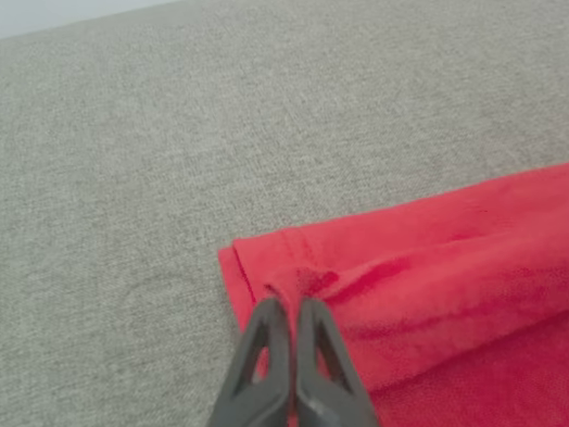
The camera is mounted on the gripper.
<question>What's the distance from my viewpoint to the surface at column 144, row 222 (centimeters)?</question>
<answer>17.4 centimeters.</answer>
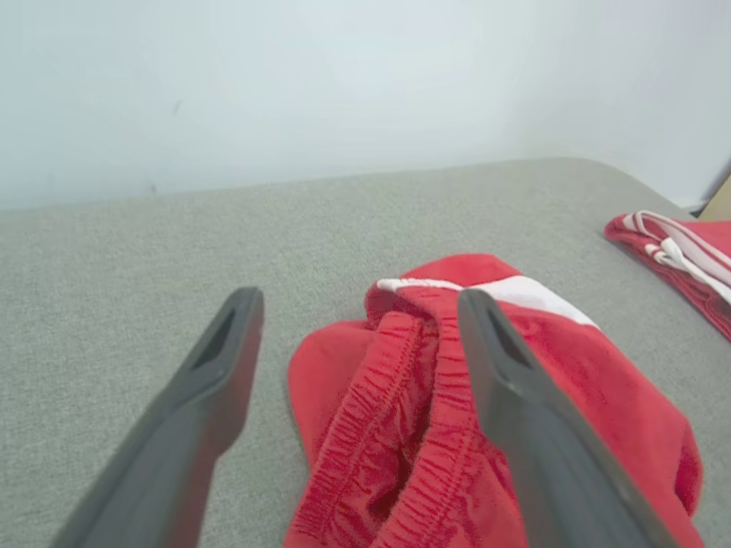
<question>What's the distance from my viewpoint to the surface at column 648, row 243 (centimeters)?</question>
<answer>39.8 centimeters.</answer>
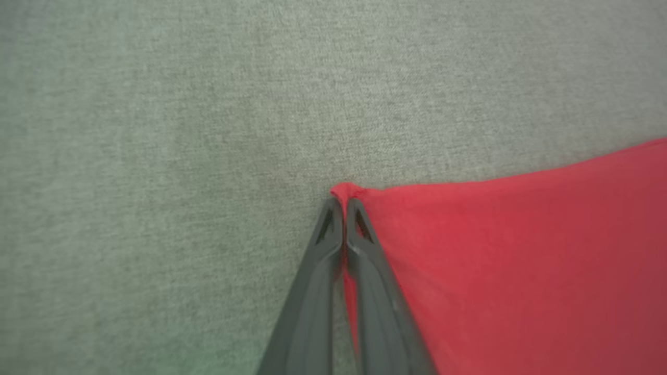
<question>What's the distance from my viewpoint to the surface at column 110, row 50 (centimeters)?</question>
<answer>9.1 centimeters.</answer>
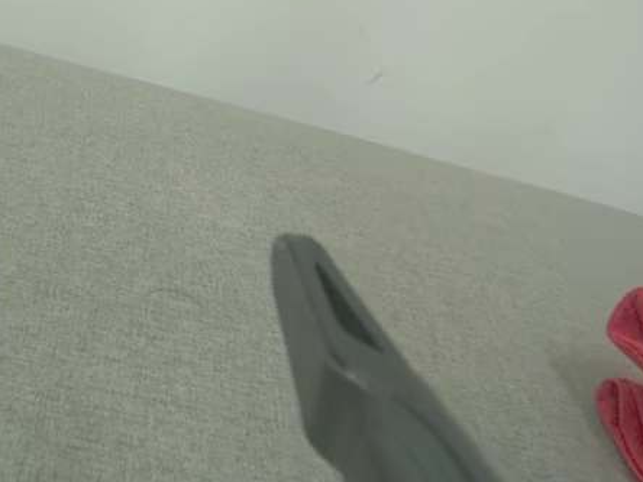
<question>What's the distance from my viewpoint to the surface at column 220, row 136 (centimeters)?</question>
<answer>41.3 centimeters.</answer>
